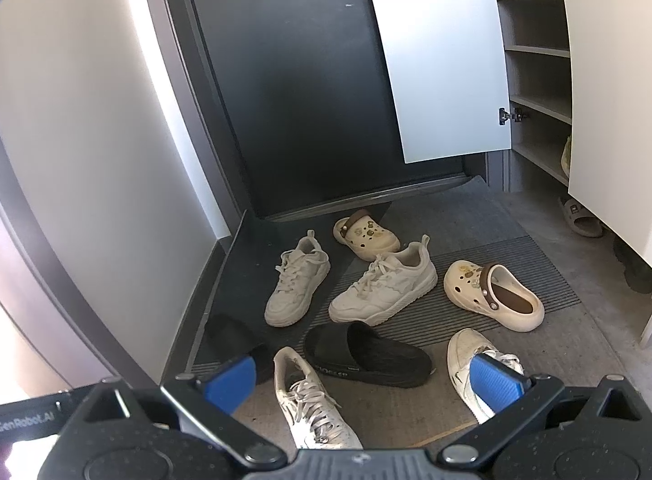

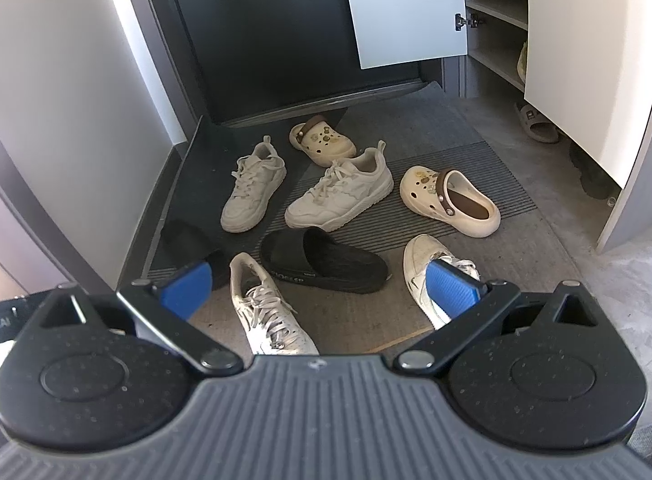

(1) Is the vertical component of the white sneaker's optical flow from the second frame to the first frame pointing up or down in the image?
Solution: down
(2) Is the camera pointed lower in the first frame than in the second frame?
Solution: no
